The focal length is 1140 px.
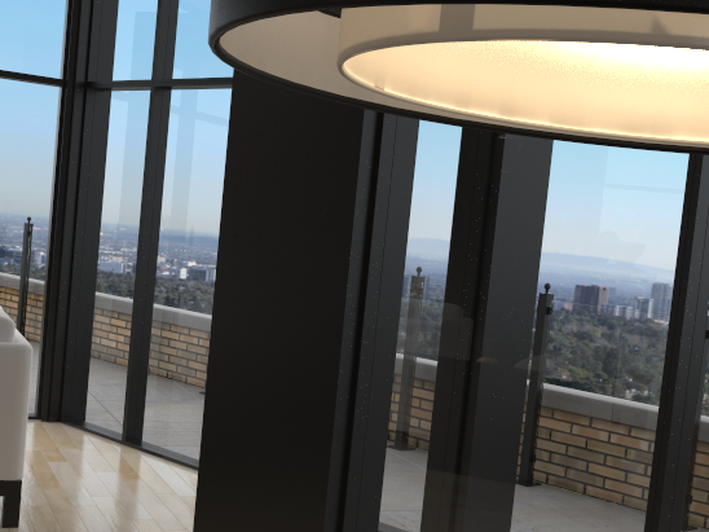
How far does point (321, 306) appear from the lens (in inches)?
139

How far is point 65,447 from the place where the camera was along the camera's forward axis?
6.36 meters

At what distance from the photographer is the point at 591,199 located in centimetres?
296

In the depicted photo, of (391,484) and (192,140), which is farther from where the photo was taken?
(192,140)

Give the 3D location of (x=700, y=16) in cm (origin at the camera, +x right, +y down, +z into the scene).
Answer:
(15, -11, 48)

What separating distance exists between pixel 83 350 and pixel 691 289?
4.98m

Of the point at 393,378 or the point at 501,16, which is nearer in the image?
the point at 501,16

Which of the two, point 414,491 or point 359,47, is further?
point 414,491

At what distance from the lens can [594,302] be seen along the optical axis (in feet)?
9.63

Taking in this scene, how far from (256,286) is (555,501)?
1282 mm

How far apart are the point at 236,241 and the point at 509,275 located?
1087mm

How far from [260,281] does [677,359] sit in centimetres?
153

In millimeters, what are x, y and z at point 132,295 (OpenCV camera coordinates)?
(-1257, 175, 6657)

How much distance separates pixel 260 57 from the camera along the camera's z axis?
2.51 feet

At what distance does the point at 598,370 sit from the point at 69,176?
187 inches

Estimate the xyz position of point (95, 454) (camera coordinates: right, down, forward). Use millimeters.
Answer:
(-1384, 1017, 6224)

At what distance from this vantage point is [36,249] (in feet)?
23.3

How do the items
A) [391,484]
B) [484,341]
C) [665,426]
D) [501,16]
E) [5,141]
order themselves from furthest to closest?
[5,141] > [391,484] > [484,341] > [665,426] > [501,16]

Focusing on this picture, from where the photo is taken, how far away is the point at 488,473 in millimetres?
3163

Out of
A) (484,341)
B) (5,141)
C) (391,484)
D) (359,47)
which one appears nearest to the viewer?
(359,47)

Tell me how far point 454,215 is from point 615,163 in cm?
56

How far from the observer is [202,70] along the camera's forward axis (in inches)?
247

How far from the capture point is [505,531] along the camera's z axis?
3.11m
